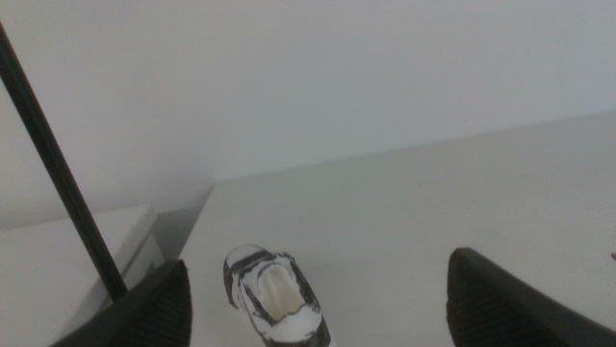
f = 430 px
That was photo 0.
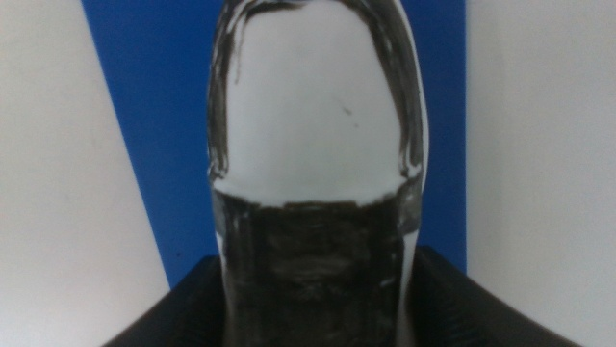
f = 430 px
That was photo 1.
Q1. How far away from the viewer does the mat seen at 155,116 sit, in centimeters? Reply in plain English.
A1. Its depth is about 12.1 centimeters.

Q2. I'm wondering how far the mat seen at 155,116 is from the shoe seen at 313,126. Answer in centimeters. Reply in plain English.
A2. Somewhere around 5.9 centimeters.

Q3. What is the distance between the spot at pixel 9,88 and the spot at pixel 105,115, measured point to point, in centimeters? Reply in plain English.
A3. About 2.5 centimeters.

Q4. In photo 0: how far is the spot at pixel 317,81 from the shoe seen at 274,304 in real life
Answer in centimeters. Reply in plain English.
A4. They're about 36.6 centimeters apart.

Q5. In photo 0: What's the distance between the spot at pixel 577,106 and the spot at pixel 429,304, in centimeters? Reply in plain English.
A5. That's roughly 40.8 centimeters.

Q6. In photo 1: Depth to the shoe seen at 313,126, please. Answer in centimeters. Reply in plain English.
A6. It's 8.2 centimeters away.

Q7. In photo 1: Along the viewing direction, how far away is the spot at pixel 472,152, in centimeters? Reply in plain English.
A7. Its depth is about 12.8 centimeters.

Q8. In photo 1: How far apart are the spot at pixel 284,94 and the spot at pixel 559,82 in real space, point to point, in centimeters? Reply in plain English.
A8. roughly 8.3 centimeters

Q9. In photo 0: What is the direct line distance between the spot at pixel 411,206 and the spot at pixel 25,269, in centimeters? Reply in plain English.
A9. About 48.2 centimeters.

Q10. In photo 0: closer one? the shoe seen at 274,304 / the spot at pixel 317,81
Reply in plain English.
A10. The shoe seen at 274,304 sits closer.

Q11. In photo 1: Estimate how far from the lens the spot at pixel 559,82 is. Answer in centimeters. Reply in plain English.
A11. The depth is 12.0 centimeters.

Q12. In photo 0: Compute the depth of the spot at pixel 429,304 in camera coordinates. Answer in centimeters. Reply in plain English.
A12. I'd estimate 34.4 centimeters.

